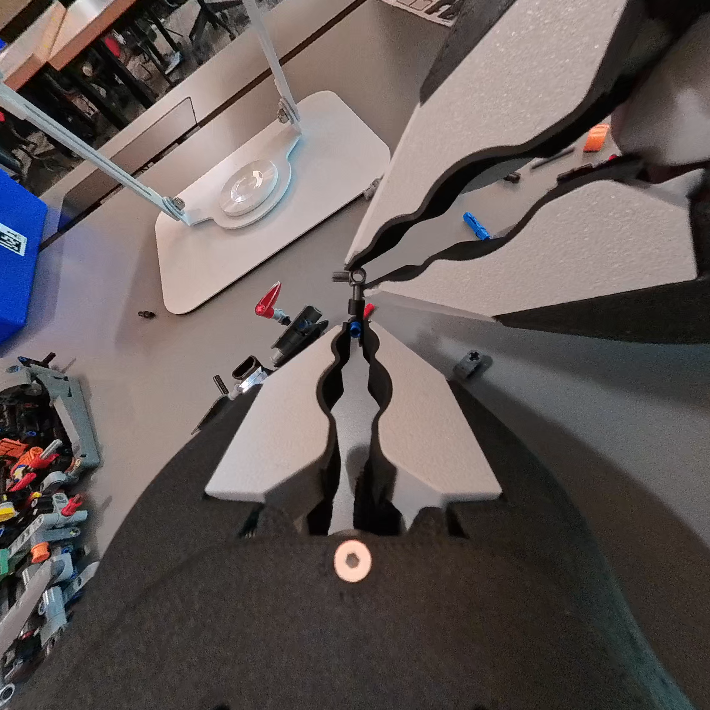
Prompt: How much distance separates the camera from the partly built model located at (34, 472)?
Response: The camera is 8 inches from the partly built model located at (34, 472).

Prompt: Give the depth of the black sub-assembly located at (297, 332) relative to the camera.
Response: About 7 inches.

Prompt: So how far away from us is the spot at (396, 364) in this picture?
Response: Estimated at 4 inches.

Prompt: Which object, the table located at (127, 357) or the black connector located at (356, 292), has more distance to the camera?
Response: The table is further away.

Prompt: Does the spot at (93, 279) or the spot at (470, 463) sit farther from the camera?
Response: The spot at (93, 279) is more distant.

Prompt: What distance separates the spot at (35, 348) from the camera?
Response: Estimated at 13 inches.

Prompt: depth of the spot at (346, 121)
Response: It's roughly 10 inches from the lens.

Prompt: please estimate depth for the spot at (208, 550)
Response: It's 2 inches away.

